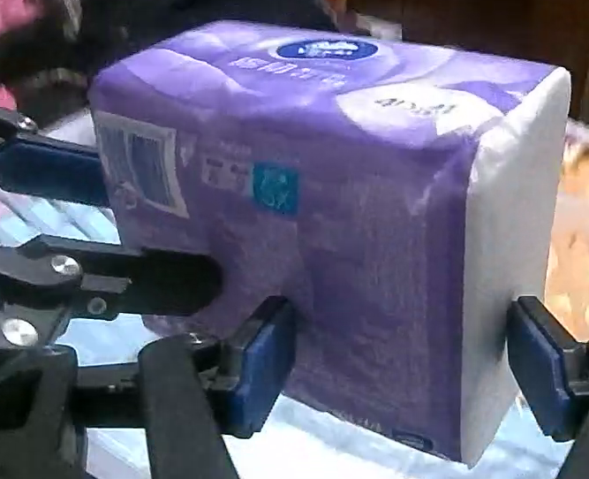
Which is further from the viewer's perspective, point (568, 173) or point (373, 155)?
point (568, 173)

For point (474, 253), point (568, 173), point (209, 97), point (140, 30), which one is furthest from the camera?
point (140, 30)

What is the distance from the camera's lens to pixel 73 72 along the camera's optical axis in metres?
1.138

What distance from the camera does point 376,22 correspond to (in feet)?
8.352

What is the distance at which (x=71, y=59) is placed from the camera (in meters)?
1.165

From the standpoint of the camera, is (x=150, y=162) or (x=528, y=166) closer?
(x=528, y=166)

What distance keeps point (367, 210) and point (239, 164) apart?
0.104ft

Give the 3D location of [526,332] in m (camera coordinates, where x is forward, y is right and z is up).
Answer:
(0.121, 0.044, -0.019)

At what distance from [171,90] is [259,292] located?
5.0cm

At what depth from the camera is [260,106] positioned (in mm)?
132

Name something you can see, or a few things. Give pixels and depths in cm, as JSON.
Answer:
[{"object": "pack", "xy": [337, 200], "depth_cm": 12.4}]

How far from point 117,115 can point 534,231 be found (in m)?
0.105

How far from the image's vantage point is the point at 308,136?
0.406 feet

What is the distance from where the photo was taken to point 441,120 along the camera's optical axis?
11.3 cm

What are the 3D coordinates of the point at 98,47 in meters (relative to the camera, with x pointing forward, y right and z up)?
(1.165, -0.376, 0.346)

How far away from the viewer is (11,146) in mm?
181

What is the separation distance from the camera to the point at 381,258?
12.2 cm
